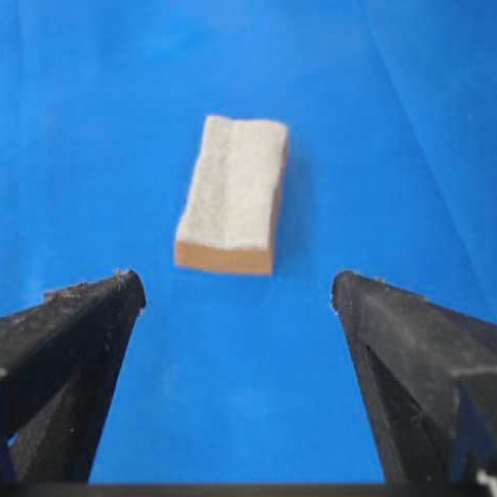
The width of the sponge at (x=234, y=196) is 0.055 meters.
